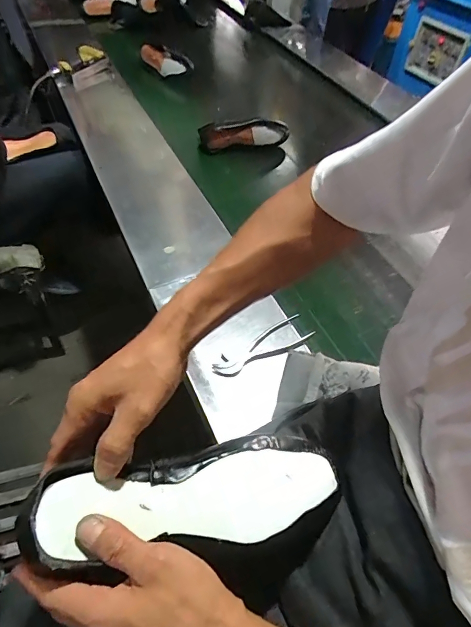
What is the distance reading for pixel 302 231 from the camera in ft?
1.276

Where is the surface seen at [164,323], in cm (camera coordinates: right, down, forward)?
(-6.3, 0.8, 36.1)

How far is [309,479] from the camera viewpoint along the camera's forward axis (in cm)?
39.9

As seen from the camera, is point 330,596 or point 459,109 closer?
point 459,109

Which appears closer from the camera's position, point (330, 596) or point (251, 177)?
point (330, 596)

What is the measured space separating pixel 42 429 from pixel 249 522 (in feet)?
4.360

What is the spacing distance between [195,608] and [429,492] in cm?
19.8

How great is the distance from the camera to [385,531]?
376mm

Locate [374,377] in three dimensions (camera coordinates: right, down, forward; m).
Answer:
(0.212, 0.097, 0.624)

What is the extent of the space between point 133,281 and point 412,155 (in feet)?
4.428

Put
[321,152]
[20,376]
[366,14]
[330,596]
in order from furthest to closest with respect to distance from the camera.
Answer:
1. [366,14]
2. [321,152]
3. [20,376]
4. [330,596]

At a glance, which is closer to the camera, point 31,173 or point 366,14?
point 31,173

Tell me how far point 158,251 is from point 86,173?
0.513m

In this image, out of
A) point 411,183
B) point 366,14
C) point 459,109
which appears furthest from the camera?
point 366,14

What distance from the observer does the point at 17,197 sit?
111.4cm

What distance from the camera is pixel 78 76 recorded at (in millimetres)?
1392

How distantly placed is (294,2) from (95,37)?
115.2 cm

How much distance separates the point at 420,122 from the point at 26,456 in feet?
5.101

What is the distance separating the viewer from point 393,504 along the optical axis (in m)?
0.388

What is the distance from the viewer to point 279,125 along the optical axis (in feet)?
3.965

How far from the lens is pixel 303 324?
0.772 meters

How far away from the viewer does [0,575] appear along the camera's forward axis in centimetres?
85.4

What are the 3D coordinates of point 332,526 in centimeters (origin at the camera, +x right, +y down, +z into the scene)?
(9.4, 20.7, 39.9)
